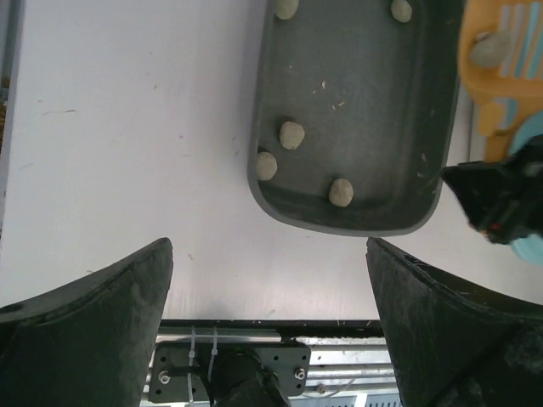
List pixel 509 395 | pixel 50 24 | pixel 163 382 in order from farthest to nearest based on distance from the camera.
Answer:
pixel 163 382 > pixel 50 24 > pixel 509 395

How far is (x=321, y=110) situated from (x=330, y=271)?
21.4cm

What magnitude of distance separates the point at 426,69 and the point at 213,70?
289 mm

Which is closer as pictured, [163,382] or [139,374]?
[139,374]

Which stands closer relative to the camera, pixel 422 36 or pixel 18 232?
pixel 18 232

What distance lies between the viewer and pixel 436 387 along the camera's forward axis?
0.087 metres

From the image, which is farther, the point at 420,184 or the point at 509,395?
the point at 420,184

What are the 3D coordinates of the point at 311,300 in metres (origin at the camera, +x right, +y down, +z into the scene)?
(0.054, 0.131, 0.447)

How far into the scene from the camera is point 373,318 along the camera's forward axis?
48.1 centimetres

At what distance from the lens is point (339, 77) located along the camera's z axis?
42.6cm

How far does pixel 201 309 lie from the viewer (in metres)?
0.402

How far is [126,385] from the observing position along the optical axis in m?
0.101

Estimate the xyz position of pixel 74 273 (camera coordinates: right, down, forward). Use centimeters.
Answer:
(-21.3, 7.5, 35.5)

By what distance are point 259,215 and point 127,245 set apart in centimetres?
15.5

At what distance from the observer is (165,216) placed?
0.378 meters

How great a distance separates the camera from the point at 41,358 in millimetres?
65

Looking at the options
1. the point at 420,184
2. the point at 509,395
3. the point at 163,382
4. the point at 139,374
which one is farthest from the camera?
the point at 420,184

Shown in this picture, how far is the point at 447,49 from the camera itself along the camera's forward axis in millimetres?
424

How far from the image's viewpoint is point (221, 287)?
0.407 meters

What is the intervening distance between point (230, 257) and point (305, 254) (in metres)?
0.100

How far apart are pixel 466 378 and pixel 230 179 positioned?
0.344 metres

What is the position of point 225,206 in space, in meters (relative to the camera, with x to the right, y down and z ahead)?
(-0.055, 0.003, 0.399)

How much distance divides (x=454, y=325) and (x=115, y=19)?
1.323 feet
